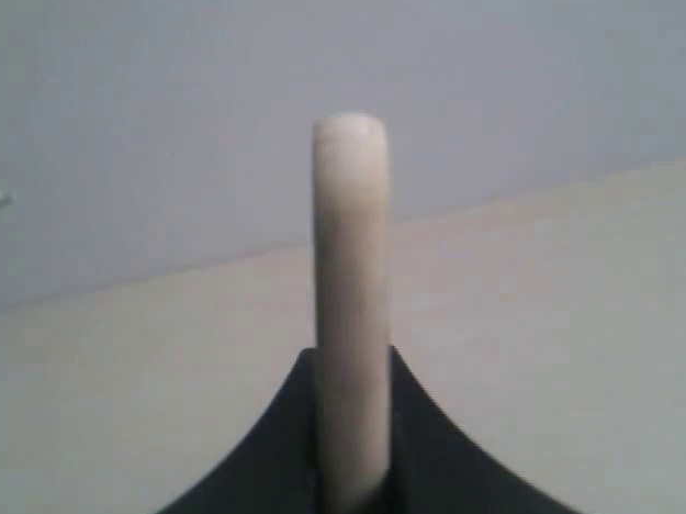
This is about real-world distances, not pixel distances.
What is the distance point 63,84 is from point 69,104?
1.8 cm

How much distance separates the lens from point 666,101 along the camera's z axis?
1.427 ft

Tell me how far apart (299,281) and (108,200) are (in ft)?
0.654

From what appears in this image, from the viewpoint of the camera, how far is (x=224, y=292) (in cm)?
50.1

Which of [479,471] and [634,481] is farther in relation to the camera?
[634,481]

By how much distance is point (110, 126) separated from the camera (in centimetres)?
46.5

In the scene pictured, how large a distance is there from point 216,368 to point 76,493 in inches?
4.61

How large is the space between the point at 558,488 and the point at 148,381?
0.298 m

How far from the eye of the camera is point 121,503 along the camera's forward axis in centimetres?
33.4

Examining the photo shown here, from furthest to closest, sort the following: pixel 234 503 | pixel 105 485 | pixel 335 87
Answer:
pixel 335 87, pixel 105 485, pixel 234 503

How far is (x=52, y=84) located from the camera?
1.456 ft

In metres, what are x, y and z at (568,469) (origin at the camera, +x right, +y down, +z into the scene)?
(0.112, 0.106, 0.277)

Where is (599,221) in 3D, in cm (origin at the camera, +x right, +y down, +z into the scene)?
(20.4, -2.9, 43.4)

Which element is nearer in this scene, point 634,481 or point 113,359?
point 634,481

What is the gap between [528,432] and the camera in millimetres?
300

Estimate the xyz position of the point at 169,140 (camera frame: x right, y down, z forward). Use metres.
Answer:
(-0.152, -0.102, 0.471)

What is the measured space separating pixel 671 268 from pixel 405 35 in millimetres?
252

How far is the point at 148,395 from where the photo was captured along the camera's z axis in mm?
410

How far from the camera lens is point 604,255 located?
1.311ft

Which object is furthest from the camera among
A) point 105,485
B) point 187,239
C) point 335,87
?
point 187,239

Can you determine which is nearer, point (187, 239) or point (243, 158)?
point (243, 158)

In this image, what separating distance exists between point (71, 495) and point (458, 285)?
29.8 centimetres

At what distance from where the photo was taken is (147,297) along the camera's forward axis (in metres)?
0.535
